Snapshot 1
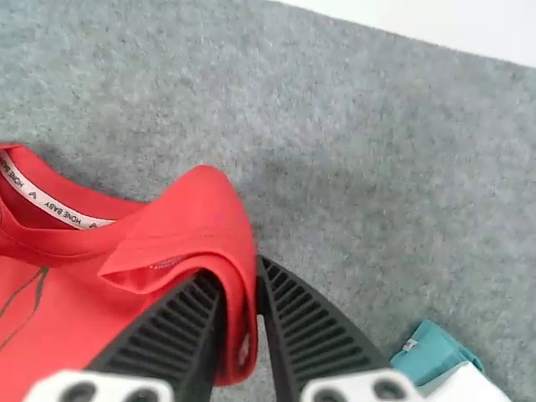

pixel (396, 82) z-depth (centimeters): 31.4
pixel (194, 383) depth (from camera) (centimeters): 8.4
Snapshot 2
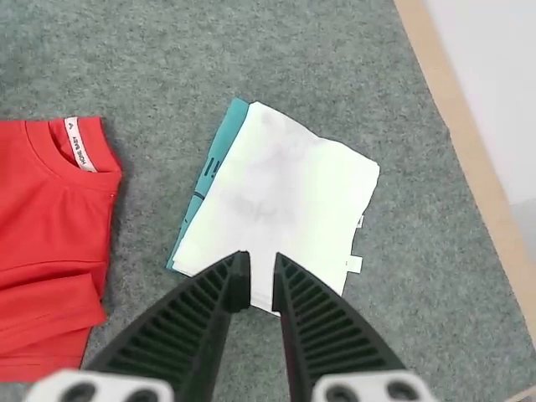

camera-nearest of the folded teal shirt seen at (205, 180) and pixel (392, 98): folded teal shirt seen at (205, 180)
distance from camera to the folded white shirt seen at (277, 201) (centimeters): 32.3
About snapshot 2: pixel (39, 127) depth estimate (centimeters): 30.9
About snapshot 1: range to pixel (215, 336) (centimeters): 10.3
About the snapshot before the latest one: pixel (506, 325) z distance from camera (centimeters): 29.0
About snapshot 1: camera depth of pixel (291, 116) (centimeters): 29.4
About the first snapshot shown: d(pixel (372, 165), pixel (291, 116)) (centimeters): 7.3
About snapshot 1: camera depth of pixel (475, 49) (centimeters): 33.2
